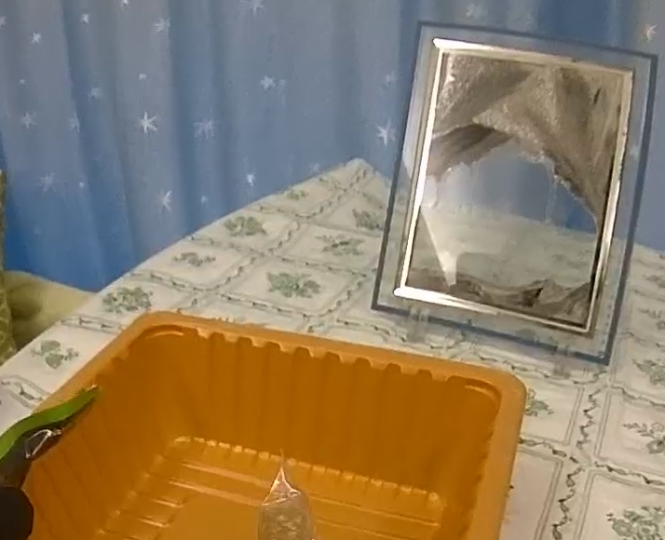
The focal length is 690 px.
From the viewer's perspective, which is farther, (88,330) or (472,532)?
(88,330)

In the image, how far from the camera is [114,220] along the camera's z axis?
1101 mm

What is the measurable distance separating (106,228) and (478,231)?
79.1cm

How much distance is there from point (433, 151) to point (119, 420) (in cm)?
28.5

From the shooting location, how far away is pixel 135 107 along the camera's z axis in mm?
933

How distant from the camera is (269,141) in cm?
89.7

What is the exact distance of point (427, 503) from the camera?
339mm

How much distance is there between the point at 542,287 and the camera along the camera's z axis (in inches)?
18.17

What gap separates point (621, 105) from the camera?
0.440 m

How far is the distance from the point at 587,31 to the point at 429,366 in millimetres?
557

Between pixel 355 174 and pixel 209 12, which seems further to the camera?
pixel 209 12

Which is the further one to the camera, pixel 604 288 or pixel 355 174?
pixel 355 174

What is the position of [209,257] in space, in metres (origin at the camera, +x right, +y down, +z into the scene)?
(-0.109, -0.012, 0.614)

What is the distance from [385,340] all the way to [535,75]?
21.6 cm

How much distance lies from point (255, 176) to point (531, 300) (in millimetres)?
542

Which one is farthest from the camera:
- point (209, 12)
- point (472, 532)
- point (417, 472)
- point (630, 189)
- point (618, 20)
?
point (209, 12)

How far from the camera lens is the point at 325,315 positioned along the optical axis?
51.9 cm

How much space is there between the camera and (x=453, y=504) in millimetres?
318

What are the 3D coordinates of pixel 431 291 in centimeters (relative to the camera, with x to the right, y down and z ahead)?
(7.0, 1.4, 49.0)

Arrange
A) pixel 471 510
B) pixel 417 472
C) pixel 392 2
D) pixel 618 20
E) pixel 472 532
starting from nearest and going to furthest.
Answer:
1. pixel 472 532
2. pixel 471 510
3. pixel 417 472
4. pixel 618 20
5. pixel 392 2

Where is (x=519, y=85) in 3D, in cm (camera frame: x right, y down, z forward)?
(13.0, -13.3, 46.7)

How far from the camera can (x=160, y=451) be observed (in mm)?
370

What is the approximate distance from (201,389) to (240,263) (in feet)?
0.782
